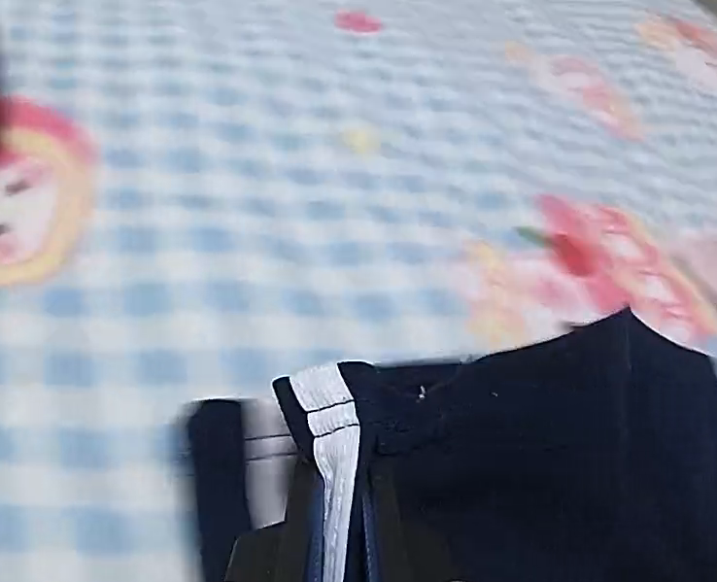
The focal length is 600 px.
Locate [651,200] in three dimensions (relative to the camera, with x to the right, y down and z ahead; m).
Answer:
(0.222, -0.070, 0.414)

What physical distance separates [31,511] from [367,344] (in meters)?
0.13

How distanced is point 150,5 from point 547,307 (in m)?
0.30

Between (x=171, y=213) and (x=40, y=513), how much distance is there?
13.0cm

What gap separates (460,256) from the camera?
0.28m

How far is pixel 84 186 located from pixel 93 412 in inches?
4.05

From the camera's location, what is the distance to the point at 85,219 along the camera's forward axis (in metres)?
0.21

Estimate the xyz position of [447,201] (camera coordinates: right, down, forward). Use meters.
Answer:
(0.046, -0.046, 0.306)

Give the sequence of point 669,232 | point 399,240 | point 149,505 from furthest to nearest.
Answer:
point 669,232 > point 399,240 > point 149,505

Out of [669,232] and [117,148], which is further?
[669,232]

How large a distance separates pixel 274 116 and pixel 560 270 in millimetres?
170

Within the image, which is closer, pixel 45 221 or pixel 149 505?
pixel 149 505

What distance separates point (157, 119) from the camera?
266 millimetres

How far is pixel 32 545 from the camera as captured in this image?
134mm

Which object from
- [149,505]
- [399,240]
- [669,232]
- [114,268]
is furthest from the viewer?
[669,232]

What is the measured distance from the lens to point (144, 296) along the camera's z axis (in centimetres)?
20.1

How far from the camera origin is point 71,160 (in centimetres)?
23.0

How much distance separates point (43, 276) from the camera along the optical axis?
0.619 ft

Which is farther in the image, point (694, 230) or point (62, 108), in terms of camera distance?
point (694, 230)

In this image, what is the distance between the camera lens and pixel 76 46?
0.28m

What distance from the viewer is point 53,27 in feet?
0.95

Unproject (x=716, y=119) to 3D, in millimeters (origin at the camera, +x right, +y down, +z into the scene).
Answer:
(397, -194, 560)

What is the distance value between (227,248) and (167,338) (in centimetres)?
5.0
